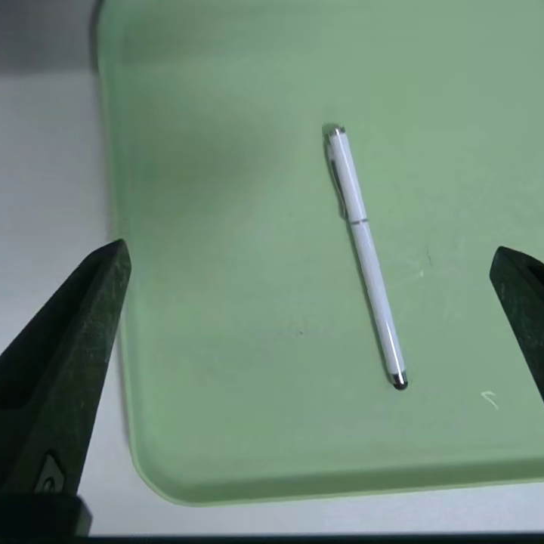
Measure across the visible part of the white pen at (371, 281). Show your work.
Real size ≈ 13.9 cm
Endpoints: (332, 125), (398, 389)
Size in pixels = √((398 - 332)² + (389 - 125)²) = 272 px
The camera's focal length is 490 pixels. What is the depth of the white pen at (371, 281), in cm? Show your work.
Depth = focal length · real size / size in pixels = 490 · 13.9 / 272 = 25.0 cm
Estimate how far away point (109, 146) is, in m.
0.24
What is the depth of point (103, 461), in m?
0.26
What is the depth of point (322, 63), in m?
0.24
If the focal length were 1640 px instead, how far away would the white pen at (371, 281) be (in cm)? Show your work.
Depth = focal length · real size / size in pixels = 1640 · 13.9 / 272 = 83.8 cm
